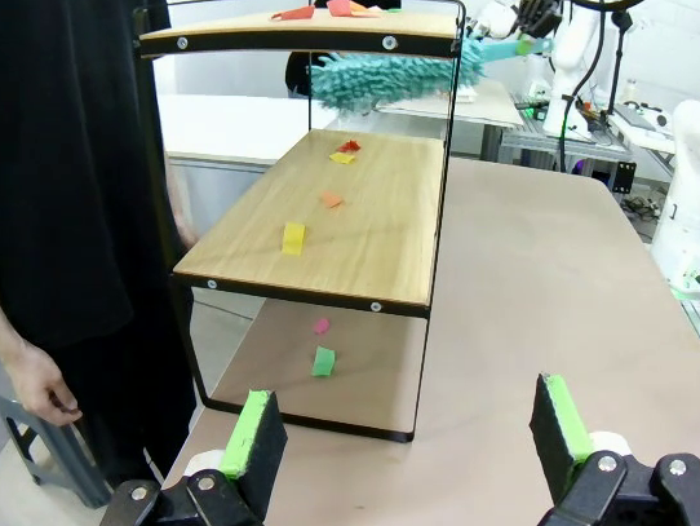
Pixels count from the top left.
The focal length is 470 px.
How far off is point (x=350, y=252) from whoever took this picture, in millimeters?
around 379 millimeters
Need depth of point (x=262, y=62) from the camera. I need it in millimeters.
around 2502 millimeters
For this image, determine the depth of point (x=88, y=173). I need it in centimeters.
around 49.5 centimeters
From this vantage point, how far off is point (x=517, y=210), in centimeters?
around 82.9 centimeters
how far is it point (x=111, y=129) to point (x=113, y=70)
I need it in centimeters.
around 7.6 centimeters
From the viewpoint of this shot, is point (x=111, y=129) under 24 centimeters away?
no
